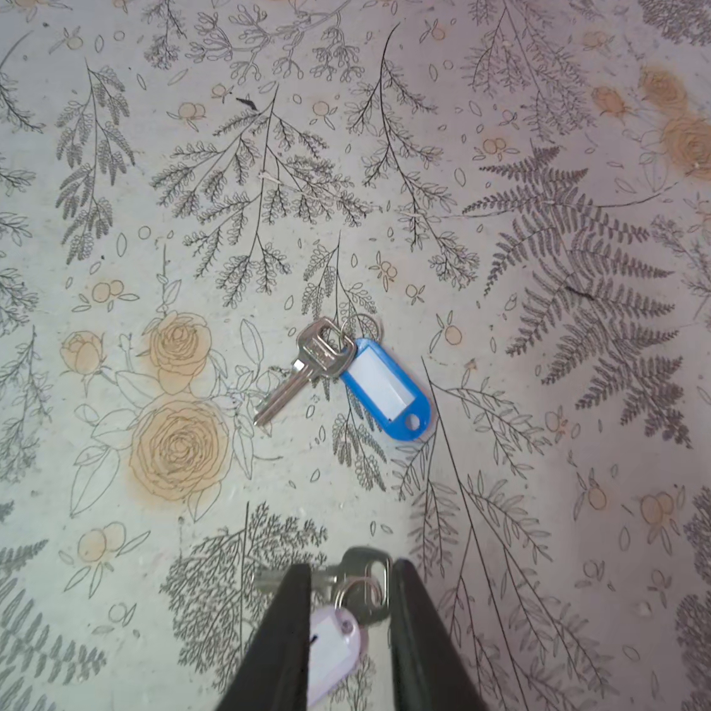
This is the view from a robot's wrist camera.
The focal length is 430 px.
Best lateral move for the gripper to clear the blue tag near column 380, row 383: left.
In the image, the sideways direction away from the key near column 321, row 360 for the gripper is right.
